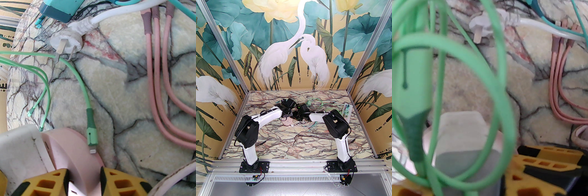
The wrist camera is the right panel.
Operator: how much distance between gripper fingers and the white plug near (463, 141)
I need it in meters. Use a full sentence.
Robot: From the fingertips, the distance to the white plug near (463, 141) comes to 0.021 m.
